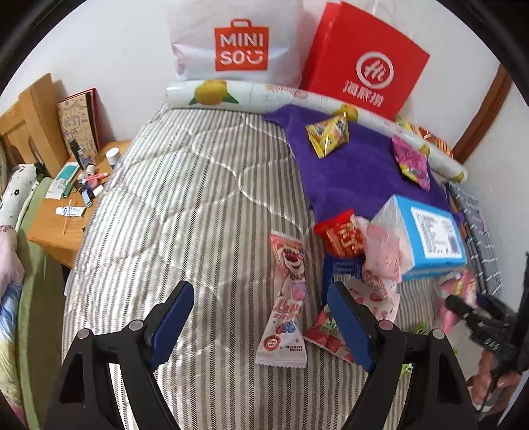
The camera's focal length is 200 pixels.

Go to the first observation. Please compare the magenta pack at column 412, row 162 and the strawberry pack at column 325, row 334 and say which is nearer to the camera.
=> The strawberry pack is closest.
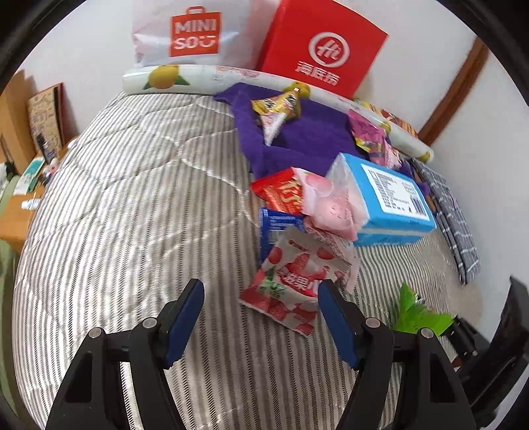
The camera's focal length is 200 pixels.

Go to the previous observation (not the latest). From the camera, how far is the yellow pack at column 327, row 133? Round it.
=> Maybe 11 inches.
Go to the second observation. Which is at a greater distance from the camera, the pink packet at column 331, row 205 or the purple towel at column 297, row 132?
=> It's the purple towel.
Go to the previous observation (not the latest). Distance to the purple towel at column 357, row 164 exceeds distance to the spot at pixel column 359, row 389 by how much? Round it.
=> That's about 7 inches.
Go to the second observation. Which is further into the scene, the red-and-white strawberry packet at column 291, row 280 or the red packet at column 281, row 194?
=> I'd go with the red packet.
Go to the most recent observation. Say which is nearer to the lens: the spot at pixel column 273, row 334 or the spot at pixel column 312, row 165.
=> Closer: the spot at pixel column 273, row 334
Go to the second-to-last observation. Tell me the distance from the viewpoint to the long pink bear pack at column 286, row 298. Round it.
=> Around 6 inches.
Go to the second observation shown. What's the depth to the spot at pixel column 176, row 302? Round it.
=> Somewhere near 3 inches.
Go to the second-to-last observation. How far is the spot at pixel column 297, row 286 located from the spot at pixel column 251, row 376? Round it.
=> roughly 3 inches
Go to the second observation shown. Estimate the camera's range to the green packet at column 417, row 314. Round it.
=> 5 inches or so.
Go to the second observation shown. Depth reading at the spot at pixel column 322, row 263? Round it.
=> 6 inches from the camera.
